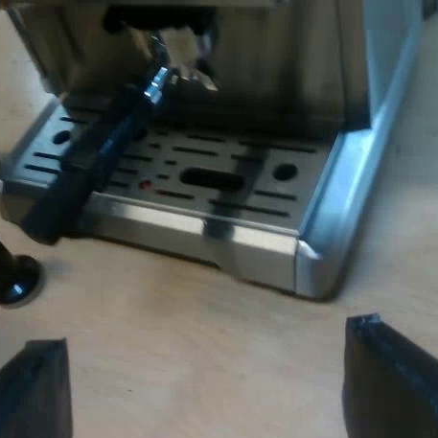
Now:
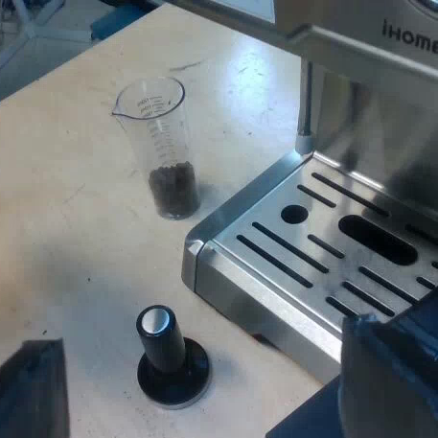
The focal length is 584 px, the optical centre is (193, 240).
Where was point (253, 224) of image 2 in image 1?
[34, 154]
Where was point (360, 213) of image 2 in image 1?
hidden
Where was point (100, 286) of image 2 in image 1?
out of view
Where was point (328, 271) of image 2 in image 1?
hidden
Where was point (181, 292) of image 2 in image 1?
[8, 231]
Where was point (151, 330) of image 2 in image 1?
out of view
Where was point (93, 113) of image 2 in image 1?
out of view
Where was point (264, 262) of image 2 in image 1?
[48, 175]
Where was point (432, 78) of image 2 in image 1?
out of view
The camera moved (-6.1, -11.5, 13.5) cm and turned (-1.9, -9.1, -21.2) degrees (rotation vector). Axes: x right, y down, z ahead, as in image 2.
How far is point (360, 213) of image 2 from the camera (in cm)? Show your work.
Match in image 1: hidden, so can't triangulate
Depth ≈ 40.3 cm
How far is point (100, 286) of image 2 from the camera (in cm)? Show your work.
Match in image 1: out of view, so can't triangulate
Depth ≈ 46.9 cm
